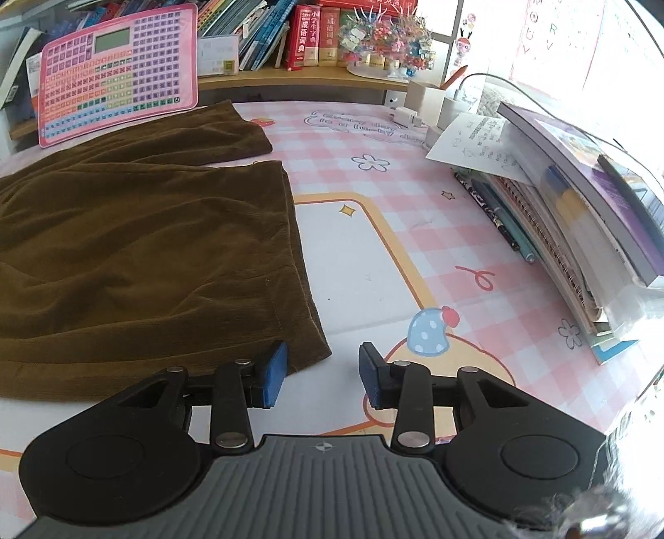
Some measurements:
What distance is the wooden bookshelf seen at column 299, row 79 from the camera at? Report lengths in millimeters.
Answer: 463 millimeters
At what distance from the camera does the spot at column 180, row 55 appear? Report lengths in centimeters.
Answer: 37.8 centimeters
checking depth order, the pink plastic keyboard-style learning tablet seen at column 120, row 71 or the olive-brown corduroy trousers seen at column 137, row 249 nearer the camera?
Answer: The olive-brown corduroy trousers
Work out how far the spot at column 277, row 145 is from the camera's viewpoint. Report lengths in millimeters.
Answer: 342 millimeters
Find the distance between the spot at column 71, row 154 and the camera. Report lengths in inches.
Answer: 11.4 inches
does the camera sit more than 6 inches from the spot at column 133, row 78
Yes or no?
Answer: Yes
